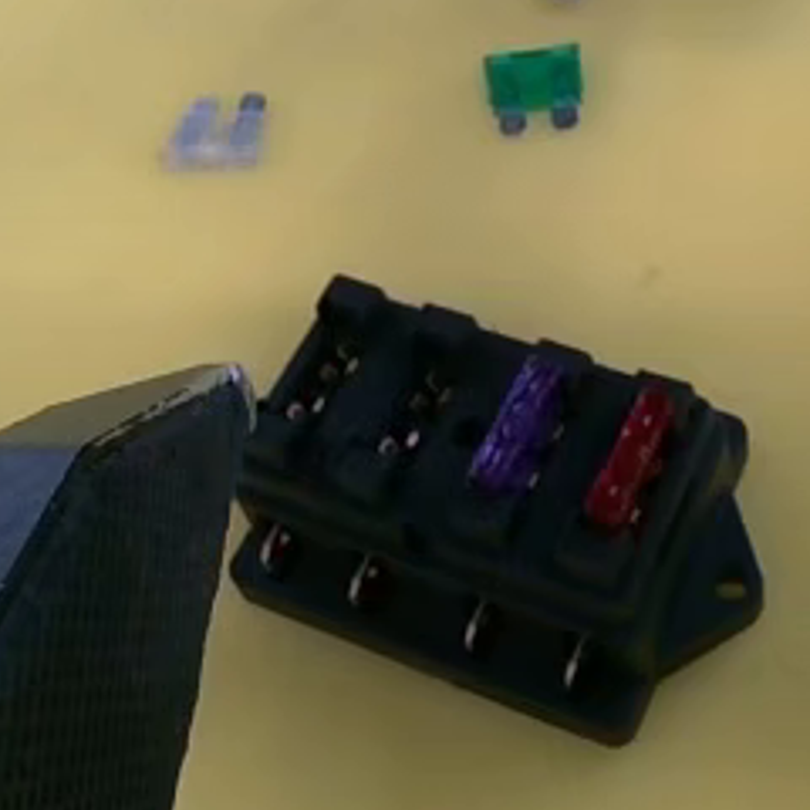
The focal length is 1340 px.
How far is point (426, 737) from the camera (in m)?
0.188
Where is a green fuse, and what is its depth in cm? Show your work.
Pixel: (531, 79)
Edge pixels: (491, 95), (581, 84)
Apparent size = √((581 - 491)² + (95 - 84)²) = 91 px
Physical size ≈ 1.7 cm
Distance from the camera = focal length · physical size / apparent size = 1340 · 1.7 / 91 = 25.0 cm
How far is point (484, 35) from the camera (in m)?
0.266
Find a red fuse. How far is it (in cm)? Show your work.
Pixel: (636, 457)
Edge pixels: (601, 527), (665, 393)
Apparent size = √((665 - 601)² + (527 - 393)²) = 148 px
Physical size ≈ 2.0 cm
Distance from the camera = focal length · physical size / apparent size = 1340 · 2.0 / 148 = 18.1 cm
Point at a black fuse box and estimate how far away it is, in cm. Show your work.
Pixel: (501, 511)
Edge pixels: (444, 676), (571, 349)
Apparent size = √((571 - 444)² + (676 - 349)²) = 351 px
Physical size ≈ 4.8 cm
Distance from the camera = focal length · physical size / apparent size = 1340 · 4.8 / 351 = 18.3 cm
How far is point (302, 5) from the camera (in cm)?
27.8
